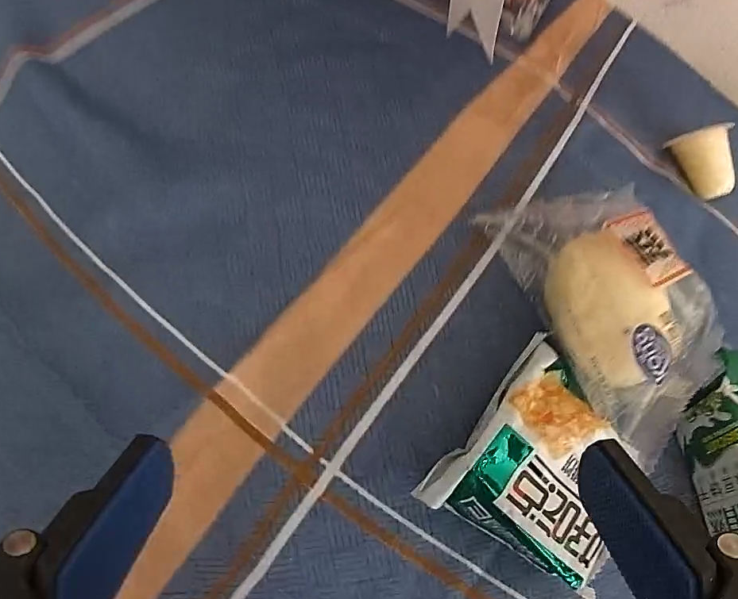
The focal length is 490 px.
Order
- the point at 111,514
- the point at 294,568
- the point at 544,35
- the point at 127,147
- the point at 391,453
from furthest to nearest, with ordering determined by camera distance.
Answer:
the point at 544,35
the point at 127,147
the point at 391,453
the point at 294,568
the point at 111,514

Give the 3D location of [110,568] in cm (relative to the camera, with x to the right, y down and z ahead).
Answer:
(-4.8, 5.0, 7.1)

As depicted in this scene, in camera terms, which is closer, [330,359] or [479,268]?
[330,359]

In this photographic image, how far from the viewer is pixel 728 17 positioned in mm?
253

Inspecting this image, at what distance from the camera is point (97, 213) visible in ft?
0.56

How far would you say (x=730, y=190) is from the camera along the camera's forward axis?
24.6cm

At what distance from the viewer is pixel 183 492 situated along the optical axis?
13.9 cm

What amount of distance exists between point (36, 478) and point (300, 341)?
0.348 feet

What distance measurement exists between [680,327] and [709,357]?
39mm

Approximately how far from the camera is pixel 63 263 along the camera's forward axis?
0.16 metres

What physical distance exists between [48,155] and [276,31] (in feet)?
0.43

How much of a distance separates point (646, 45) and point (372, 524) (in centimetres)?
37.5

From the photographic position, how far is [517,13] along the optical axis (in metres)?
0.26

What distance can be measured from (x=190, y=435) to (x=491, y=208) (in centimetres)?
14.8

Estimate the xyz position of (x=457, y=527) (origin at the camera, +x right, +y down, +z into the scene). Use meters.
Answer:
(0.030, 0.077, 0.150)

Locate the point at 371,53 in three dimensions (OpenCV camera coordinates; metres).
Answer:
(0.001, -0.126, 0.228)

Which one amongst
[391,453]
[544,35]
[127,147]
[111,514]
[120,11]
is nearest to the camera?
[111,514]

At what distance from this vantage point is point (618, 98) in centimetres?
25.5

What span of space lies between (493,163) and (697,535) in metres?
0.18

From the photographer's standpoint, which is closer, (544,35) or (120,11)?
(120,11)

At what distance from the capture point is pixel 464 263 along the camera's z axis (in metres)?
0.19

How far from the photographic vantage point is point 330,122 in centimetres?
20.5
